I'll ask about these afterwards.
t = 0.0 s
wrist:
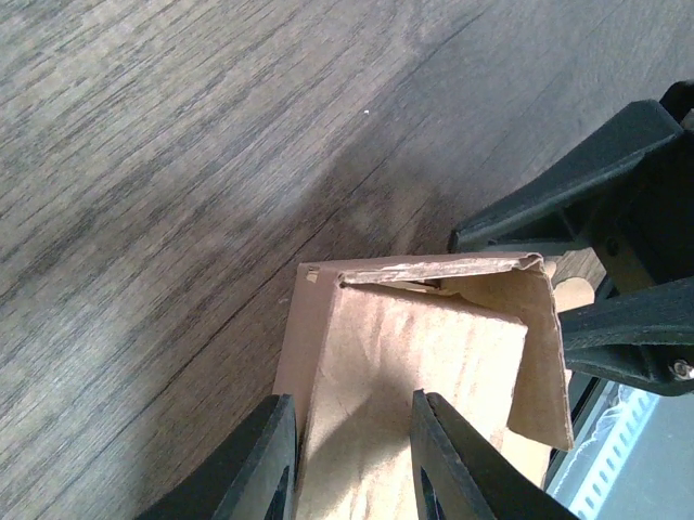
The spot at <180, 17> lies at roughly 5.9 in from the camera.
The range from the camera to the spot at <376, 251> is 7.8 in.
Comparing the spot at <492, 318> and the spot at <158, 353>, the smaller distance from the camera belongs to the spot at <492, 318>.
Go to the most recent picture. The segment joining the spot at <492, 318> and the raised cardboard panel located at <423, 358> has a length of 0.8 in.
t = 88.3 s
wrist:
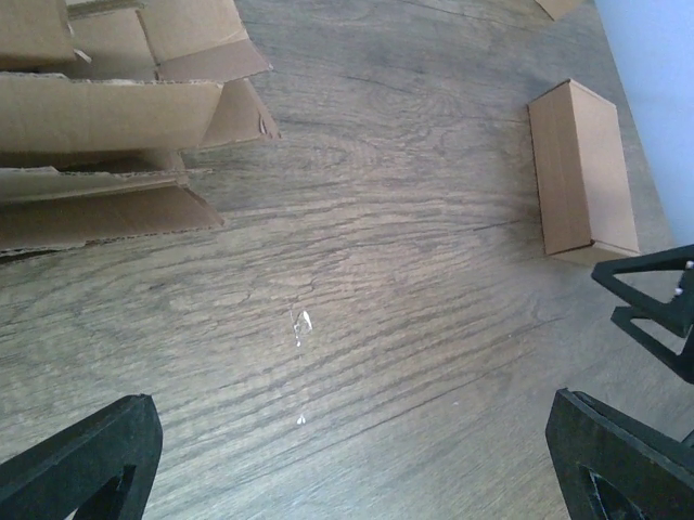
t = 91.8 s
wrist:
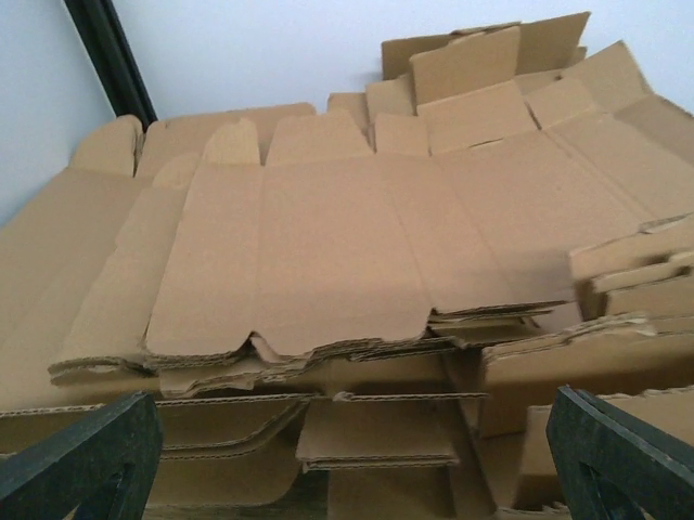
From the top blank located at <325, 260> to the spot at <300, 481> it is 4.5 in.
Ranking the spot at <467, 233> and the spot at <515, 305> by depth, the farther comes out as the spot at <467, 233>.
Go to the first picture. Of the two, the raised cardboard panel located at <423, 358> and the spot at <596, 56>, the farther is the spot at <596, 56>.
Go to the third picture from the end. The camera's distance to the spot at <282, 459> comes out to 3.2 in.
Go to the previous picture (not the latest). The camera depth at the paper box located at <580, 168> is 16.6 in.
